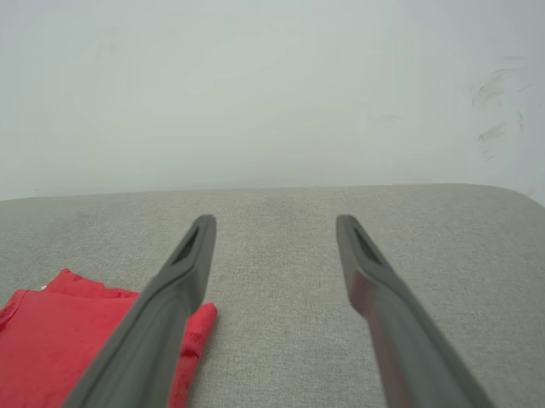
Q1. Give me the depth of point (322, 97). [centimetres] Leave out the unit.
A1. 61.6

Q2. Order point (23, 220) and point (97, 158) by distance to the camera: which is closest?
A2. point (23, 220)

Q3. Depth of point (61, 25) from the viewer? [centimetres] Leave out the unit.
A3. 61.1

Q4. Between point (511, 50) and point (61, 25), what's the distance? [centimetres] Leave out the unit.
A4. 88.4

Q5. Depth to point (115, 18), please. [centimetres] Leave out the unit.
A5. 59.3

Q6. What's the camera's distance to point (305, 90)? [centimetres] Leave out the unit.
A6. 61.3

Q7. How far away does point (511, 50) sit from the point where this was shot? [centimetres] Leave out the unit.
A7. 53.4

